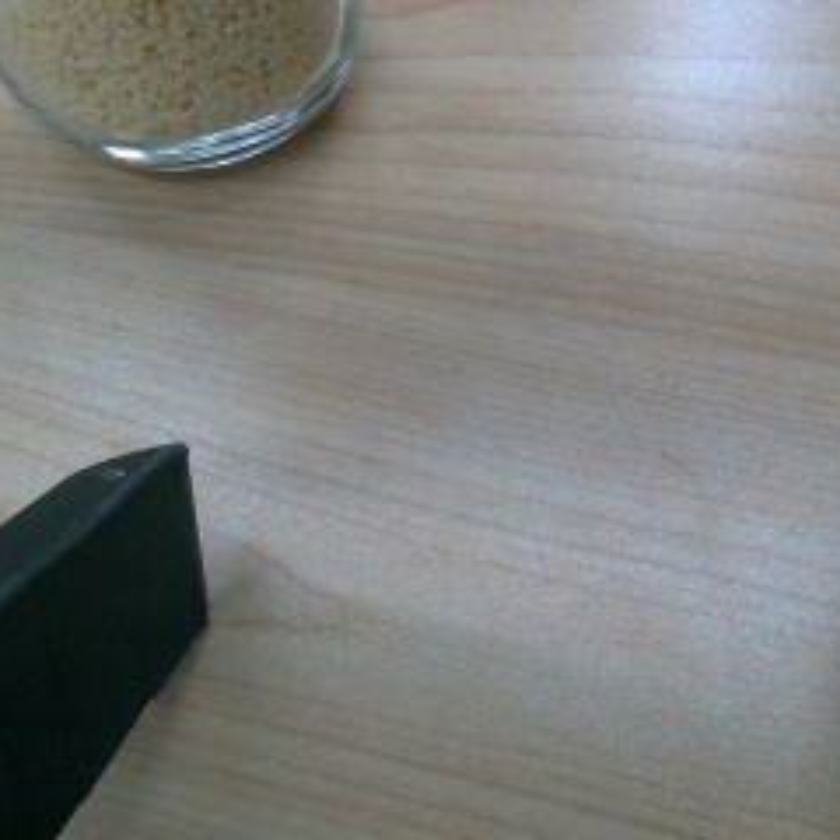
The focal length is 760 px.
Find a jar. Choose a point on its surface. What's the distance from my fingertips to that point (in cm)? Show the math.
Where the fingertips would meet: at (566, 463), depth: about 11.2 cm
Jar: at (176, 82), depth: about 10.7 cm
Forward = object depth - fingertip depth = 10.7 - 11.2 = -0.5 cm
Right of the fingertips: about -5.5 cm
Down from the fingertips: about -5.4 cm
Total distance = sqrt(forward^2 + right^2 + down^2) = sqrt((-0.5)^2 + (-5.5)^2 + (-5.4)^2) = 7.7 cm
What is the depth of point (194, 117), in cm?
11.3
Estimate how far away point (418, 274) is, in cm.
12.0
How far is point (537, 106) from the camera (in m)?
0.137
